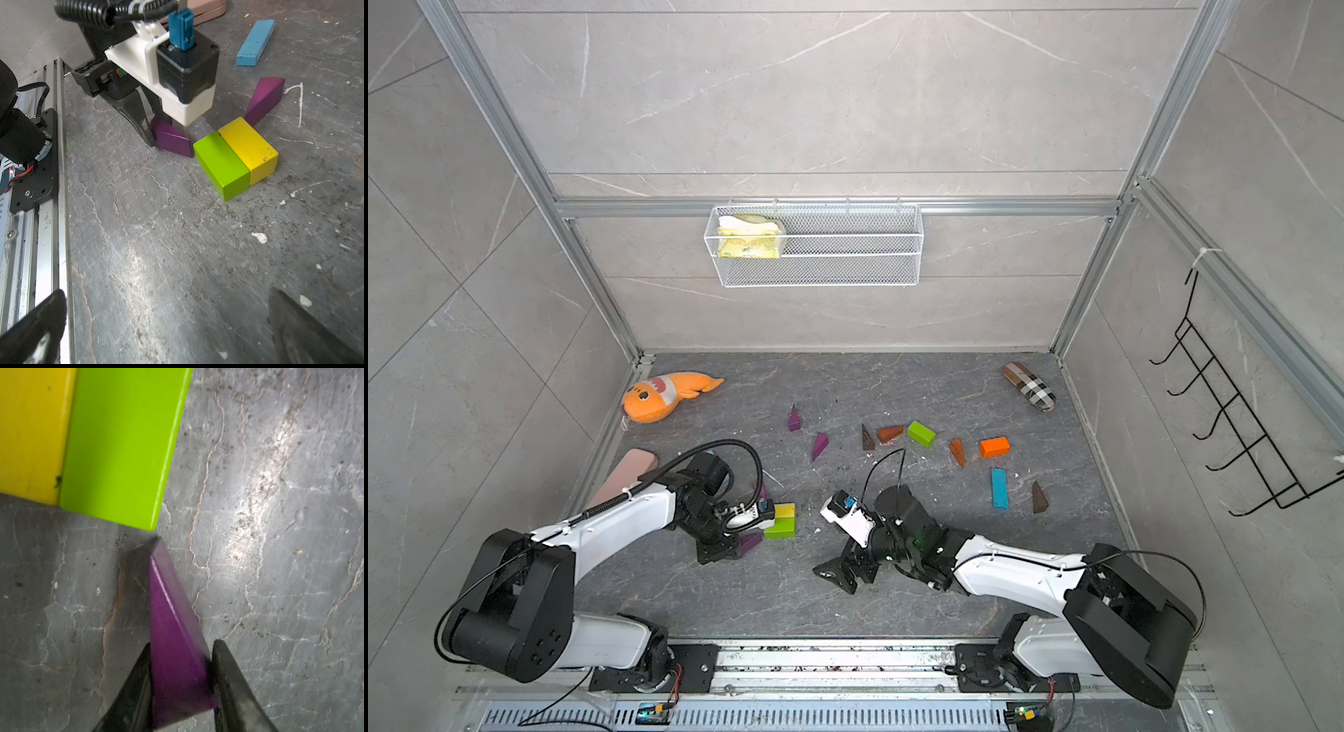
[request] In which lateral direction, left or right, does the green brick located at x=119, y=440 sit relative to the gripper?
[reply] left
[request] Across and up/down, how far is the yellow brick located at x=3, y=424 from where the TCP is pointing, in centimetres?
[reply] 4.7 to the left / 8.8 up
[request] what is distance of the yellow brick located at x=3, y=424 to the camera
Give it in centimetres. Digits only.
[reply] 5.4
[request] For alignment with the green brick located at x=119, y=440, how much vertical motion in the tool frame does the gripper need, in centimetres?
[reply] 8.4 up
